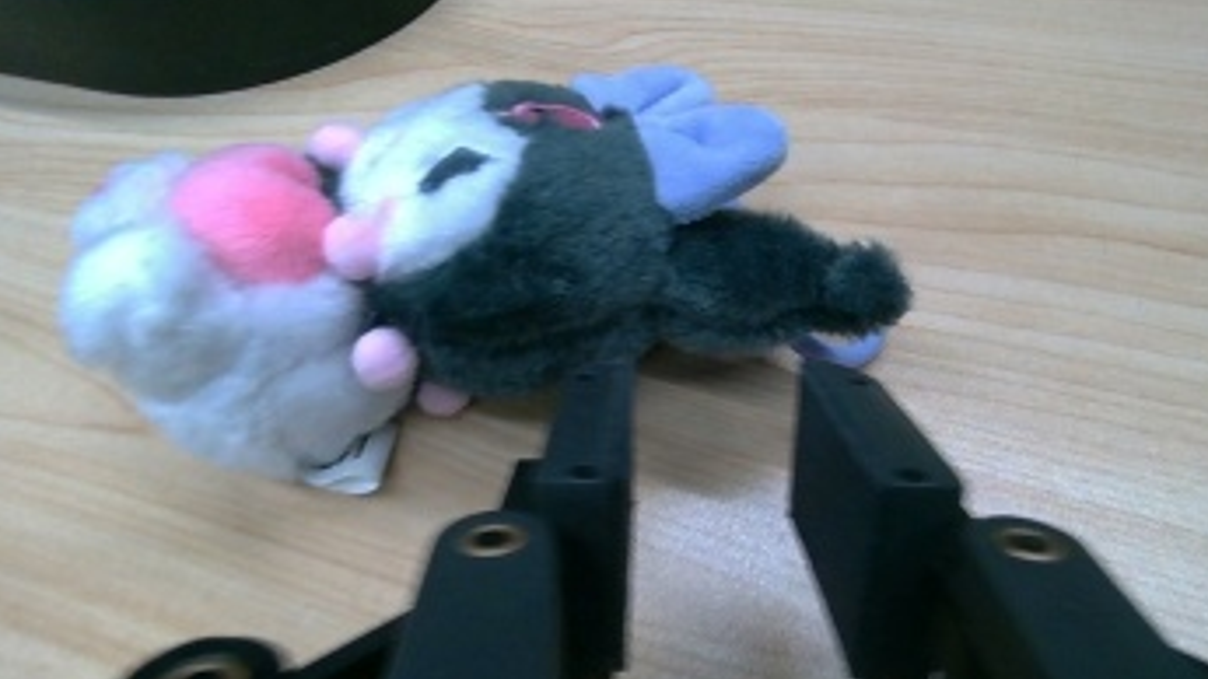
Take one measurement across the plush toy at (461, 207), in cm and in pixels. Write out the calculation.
Physical size ≈ 5.4 cm
Edge pixels: (437, 99), (504, 393)
Size in pixels = √((504 - 437)² + (393 - 99)²) = 302 px
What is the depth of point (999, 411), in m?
0.146
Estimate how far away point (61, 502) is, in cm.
14.6
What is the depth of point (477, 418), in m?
0.152
